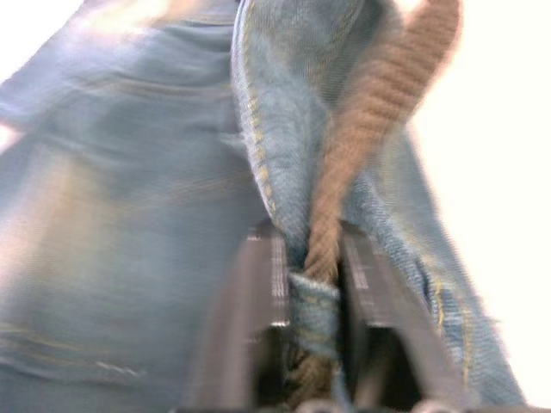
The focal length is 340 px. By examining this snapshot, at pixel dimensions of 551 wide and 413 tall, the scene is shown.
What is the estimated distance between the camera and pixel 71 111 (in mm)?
190

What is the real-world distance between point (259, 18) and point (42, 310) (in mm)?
136

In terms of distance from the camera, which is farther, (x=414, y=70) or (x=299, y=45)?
(x=299, y=45)

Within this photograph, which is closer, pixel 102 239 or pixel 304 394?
pixel 304 394

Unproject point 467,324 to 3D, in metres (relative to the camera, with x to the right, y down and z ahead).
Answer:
(0.052, 0.032, 0.091)

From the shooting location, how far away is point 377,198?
0.325 ft

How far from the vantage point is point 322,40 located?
130mm

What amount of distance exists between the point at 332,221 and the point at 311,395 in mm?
35

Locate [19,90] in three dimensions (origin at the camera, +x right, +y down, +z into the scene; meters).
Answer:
(-0.166, -0.074, 0.221)

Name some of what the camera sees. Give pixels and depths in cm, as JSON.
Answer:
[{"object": "belt", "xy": [345, 163], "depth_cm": 9.1}]

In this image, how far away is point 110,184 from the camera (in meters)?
0.159

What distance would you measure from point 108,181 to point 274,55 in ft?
0.318

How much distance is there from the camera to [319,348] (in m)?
0.066

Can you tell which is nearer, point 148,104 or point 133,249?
point 133,249

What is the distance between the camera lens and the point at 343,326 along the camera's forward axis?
0.217 feet

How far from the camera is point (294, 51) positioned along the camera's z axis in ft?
0.412

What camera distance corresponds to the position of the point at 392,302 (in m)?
0.060

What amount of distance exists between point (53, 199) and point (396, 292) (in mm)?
161
